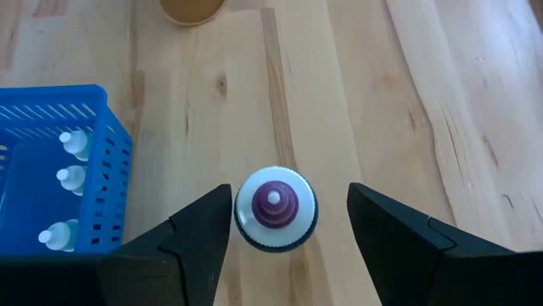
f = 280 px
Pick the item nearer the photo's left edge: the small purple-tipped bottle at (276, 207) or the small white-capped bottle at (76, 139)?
The small white-capped bottle
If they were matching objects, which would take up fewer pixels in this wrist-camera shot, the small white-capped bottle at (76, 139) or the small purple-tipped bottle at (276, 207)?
The small white-capped bottle
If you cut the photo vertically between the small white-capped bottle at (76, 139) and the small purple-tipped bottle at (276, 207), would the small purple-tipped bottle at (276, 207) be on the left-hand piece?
No
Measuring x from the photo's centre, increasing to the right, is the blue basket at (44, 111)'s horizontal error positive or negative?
Negative
